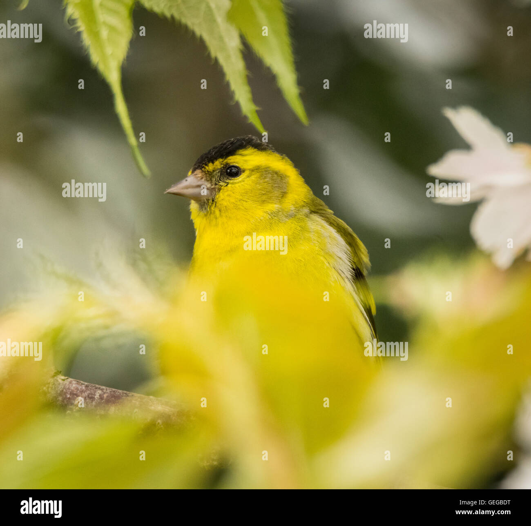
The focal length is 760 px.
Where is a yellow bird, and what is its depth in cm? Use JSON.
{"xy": [272, 228], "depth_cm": 17.0}
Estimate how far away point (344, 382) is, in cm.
9.4
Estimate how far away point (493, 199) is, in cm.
9.6
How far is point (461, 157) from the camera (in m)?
0.098
